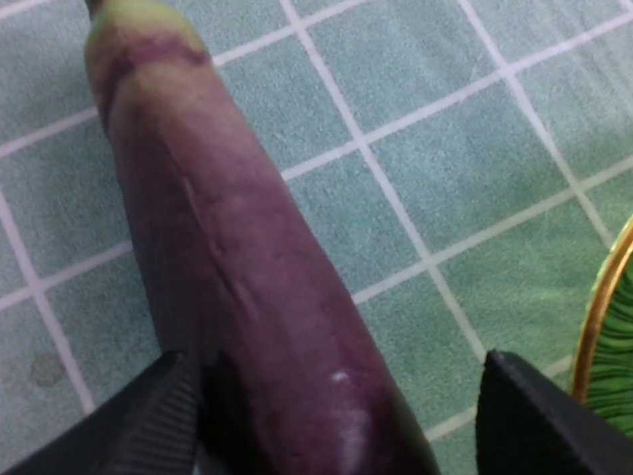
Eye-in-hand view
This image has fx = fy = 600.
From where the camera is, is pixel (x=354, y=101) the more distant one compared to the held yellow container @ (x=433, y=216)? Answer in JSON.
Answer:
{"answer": null}
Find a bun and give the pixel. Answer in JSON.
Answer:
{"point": null}
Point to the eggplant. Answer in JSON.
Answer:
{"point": [244, 277]}
